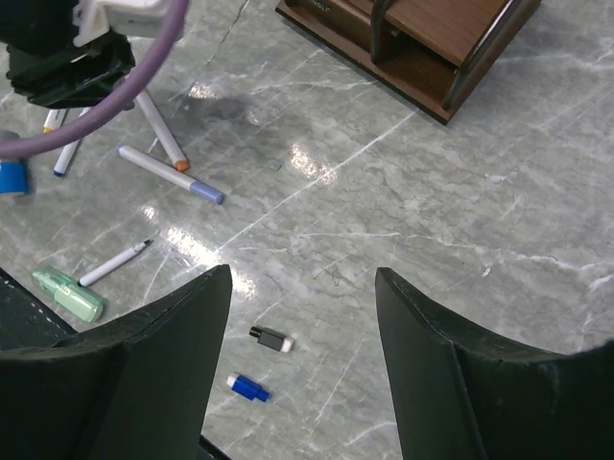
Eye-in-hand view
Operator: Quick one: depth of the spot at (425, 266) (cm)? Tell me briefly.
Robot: The camera is 34.1 cm from the spot at (425, 266).
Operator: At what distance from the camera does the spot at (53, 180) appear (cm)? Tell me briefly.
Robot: 40.2 cm from the camera.
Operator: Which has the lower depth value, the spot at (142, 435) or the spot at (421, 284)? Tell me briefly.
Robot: The spot at (142, 435) is nearer the lens.
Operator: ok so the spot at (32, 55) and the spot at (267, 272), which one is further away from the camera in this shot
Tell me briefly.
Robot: I'd go with the spot at (267, 272).
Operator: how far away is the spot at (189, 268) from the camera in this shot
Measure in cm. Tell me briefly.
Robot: 37.3 cm or so.
